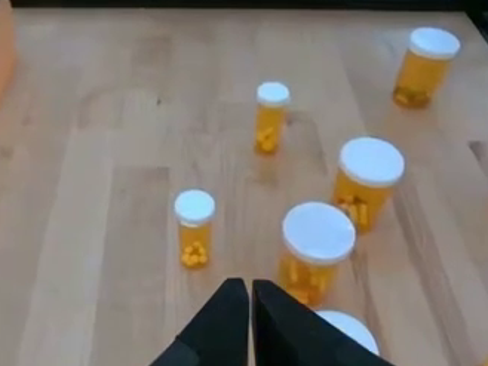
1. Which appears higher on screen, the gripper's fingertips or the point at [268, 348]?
The gripper's fingertips.
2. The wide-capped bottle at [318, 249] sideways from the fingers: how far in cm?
Right 5.6 cm.
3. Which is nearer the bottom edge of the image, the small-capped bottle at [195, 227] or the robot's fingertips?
The robot's fingertips.
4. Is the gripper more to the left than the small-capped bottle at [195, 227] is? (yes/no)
No.
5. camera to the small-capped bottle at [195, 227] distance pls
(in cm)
31.5 cm.
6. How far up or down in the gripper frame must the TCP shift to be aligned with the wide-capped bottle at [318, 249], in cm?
Down 6.0 cm.
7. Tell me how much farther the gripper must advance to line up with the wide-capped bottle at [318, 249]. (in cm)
16.8 cm.
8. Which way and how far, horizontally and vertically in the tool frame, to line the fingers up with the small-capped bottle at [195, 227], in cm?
Left 1.9 cm / down 5.7 cm.
